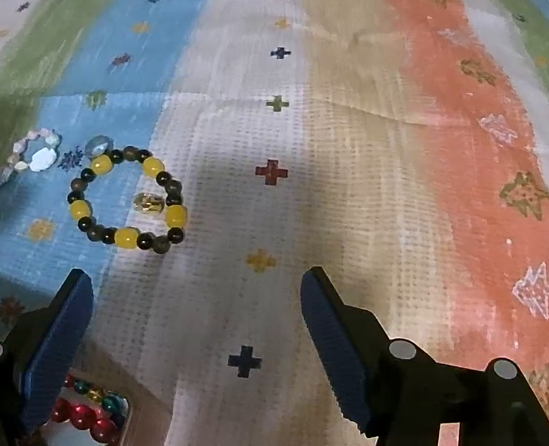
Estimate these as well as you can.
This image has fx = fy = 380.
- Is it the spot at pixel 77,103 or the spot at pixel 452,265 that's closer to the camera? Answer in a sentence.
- Comparing how far the spot at pixel 77,103 and the spot at pixel 452,265 are from the camera, the nearer is the spot at pixel 452,265.
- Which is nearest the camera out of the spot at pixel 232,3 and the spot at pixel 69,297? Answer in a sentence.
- Of the spot at pixel 69,297 and the spot at pixel 232,3, the one nearer the lens is the spot at pixel 69,297.
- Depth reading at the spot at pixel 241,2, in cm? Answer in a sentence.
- Seen from the camera, the spot at pixel 241,2 lies at a depth of 33.5 centimetres.
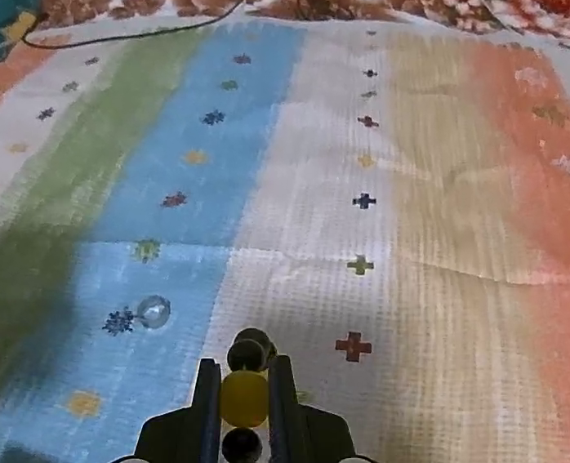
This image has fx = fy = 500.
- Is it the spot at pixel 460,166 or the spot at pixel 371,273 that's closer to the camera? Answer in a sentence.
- Comparing how far the spot at pixel 460,166 and the spot at pixel 371,273 are from the camera, the nearer is the spot at pixel 371,273.
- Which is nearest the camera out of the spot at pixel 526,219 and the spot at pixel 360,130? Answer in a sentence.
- Of the spot at pixel 360,130 and the spot at pixel 526,219, the one nearer the lens is the spot at pixel 526,219.
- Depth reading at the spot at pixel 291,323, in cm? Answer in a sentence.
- Seen from the camera, the spot at pixel 291,323 lies at a depth of 28.4 centimetres.
